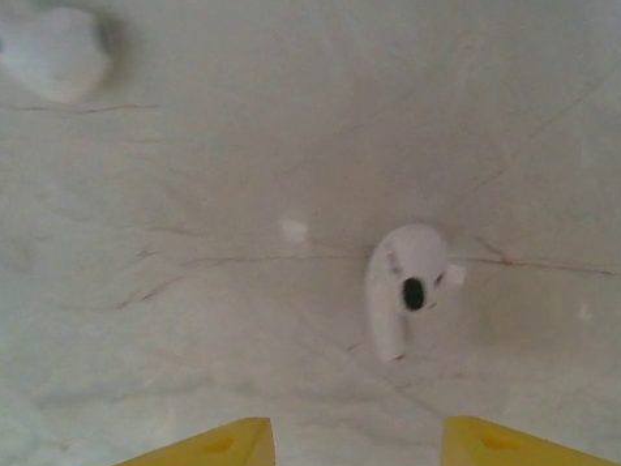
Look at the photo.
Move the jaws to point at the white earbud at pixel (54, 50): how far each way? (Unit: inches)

left 1.9, up 2.6

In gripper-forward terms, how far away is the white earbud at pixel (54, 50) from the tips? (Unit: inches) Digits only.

0.8

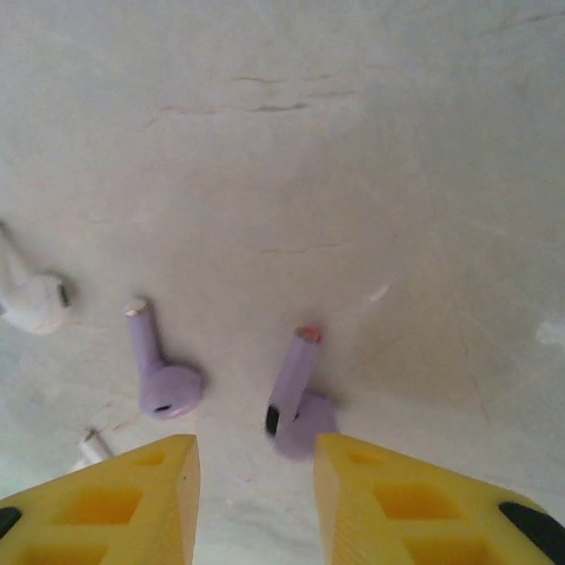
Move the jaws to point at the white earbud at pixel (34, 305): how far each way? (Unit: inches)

left 2.2, up 0.6

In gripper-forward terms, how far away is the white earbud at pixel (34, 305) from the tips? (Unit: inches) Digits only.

1.4

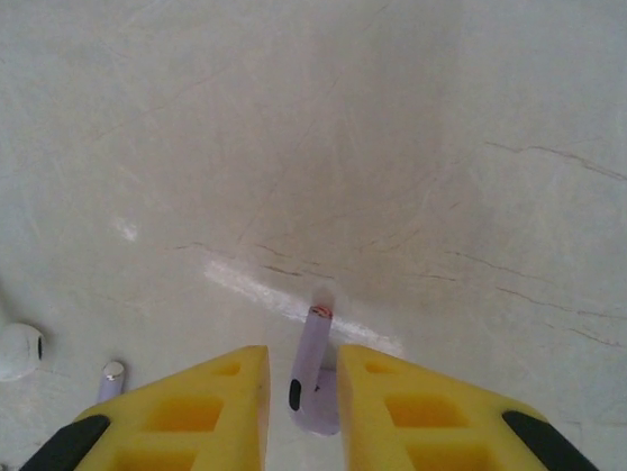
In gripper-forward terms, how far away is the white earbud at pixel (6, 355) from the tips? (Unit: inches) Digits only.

0.8

